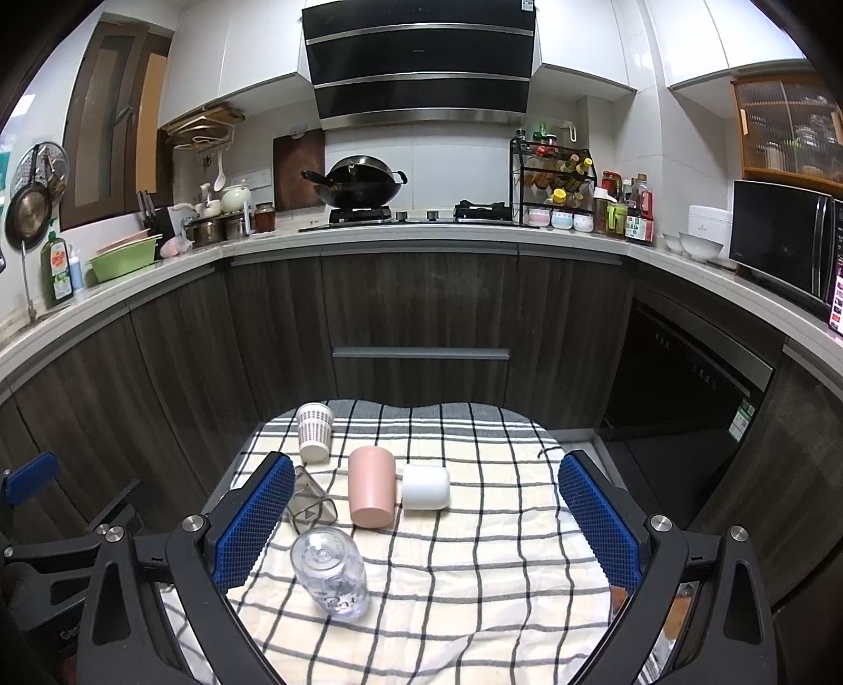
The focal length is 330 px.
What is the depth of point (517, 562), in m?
0.35
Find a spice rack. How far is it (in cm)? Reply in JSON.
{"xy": [531, 174], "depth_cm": 112.2}
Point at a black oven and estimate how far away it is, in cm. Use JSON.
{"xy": [689, 389], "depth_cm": 59.6}
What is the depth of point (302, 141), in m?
1.19
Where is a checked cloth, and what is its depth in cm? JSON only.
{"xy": [490, 588], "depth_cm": 32.1}
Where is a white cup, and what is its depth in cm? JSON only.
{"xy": [425, 491], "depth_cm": 41.4}
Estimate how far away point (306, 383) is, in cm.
113.2
